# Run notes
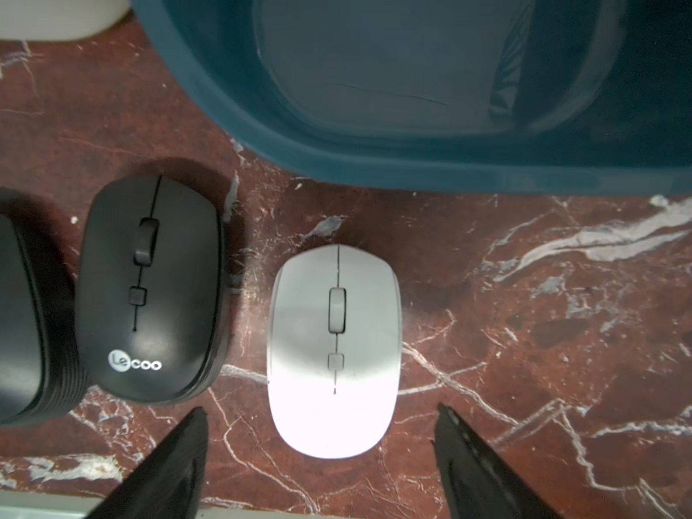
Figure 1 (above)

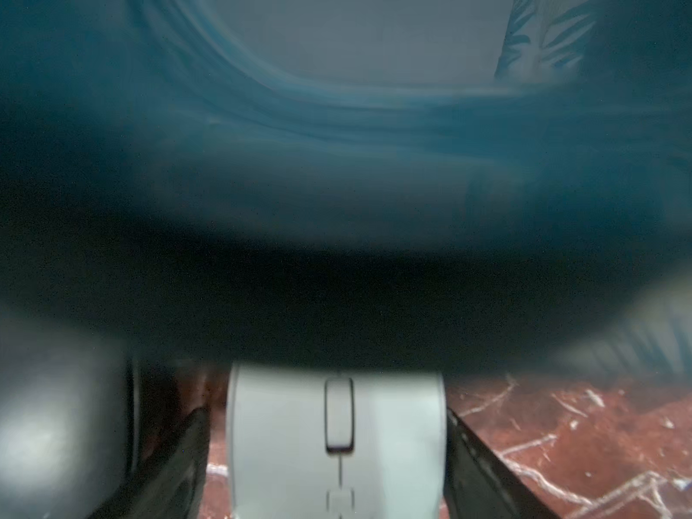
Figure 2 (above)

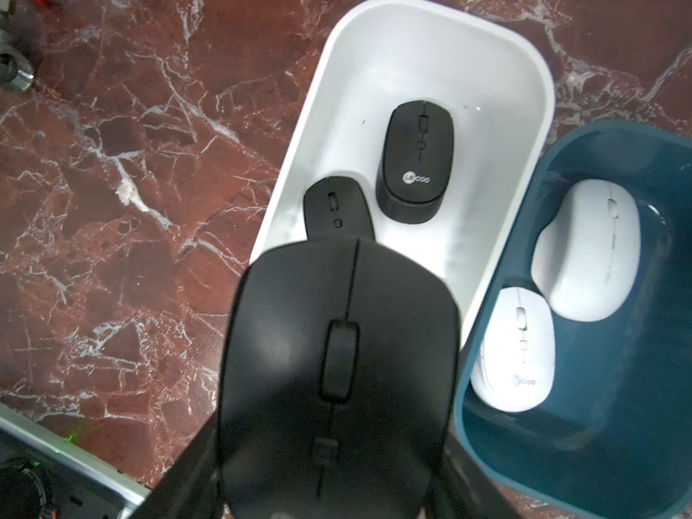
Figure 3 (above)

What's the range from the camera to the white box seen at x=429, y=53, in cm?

24.0 cm

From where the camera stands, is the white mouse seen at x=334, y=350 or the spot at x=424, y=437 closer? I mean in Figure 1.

the white mouse seen at x=334, y=350

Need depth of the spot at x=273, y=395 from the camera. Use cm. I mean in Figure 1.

12.4 cm

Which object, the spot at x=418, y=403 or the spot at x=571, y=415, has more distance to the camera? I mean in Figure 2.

the spot at x=571, y=415

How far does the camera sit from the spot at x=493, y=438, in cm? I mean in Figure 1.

17.5 cm

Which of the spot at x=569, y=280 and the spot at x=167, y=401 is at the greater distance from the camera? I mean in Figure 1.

the spot at x=569, y=280

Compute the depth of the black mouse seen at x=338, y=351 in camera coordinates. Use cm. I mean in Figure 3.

6.4 cm

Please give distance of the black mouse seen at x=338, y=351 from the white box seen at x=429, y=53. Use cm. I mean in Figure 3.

25.6 cm

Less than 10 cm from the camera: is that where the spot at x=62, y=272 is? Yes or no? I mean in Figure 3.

no

